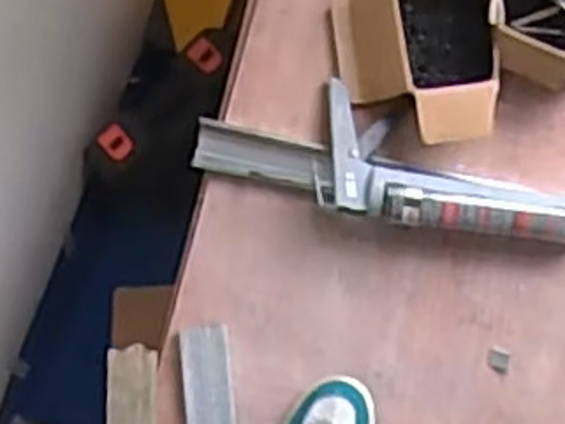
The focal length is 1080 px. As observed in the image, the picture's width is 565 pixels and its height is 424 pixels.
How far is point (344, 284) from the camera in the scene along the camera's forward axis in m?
1.22

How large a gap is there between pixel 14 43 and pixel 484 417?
69.6cm

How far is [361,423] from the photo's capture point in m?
1.18

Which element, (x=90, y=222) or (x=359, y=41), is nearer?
(x=359, y=41)

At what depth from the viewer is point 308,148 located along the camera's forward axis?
1.19 metres

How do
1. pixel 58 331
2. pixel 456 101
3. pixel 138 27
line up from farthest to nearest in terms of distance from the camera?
pixel 58 331
pixel 138 27
pixel 456 101

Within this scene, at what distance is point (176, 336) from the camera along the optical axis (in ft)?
4.01

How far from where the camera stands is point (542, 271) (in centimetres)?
120.1

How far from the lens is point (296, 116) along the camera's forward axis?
1211 mm

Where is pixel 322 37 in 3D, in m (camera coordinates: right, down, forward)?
(0.045, -0.190, 1.204)

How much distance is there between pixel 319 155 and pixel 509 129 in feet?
0.71

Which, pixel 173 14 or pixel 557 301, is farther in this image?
pixel 173 14

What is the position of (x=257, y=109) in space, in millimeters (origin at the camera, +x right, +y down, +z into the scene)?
(-26, -112, 1218)

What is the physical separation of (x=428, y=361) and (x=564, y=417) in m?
0.17

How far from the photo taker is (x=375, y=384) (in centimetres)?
121.9

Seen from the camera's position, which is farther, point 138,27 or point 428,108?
point 138,27

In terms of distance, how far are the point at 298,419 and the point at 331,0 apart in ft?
1.50

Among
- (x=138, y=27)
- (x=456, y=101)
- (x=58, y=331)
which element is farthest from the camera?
(x=58, y=331)

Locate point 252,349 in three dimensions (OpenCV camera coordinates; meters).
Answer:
(-0.034, 0.154, 1.218)

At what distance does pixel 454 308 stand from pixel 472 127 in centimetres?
21.5

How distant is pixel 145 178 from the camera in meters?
1.84

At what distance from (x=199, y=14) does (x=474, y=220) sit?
799mm

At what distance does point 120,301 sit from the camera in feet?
5.81
